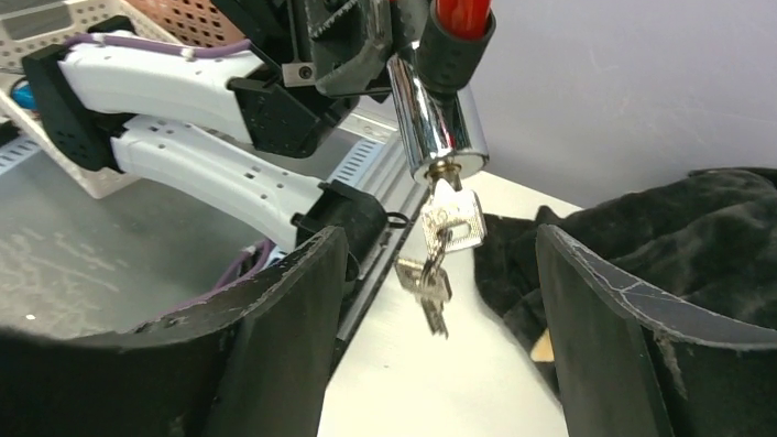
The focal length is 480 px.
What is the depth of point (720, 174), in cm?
56.3
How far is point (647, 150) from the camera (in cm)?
65.3
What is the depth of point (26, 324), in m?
0.455
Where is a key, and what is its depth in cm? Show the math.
Location: (450, 212)
Opposite edges: (445, 180), (458, 249)
Size in the image = √((458 - 445)² + (249 - 180)²) = 70 px
True size ≈ 2.0 cm
Distance = focal length · true size / size in the image = 480 · 2.0 / 70 = 13.7 cm
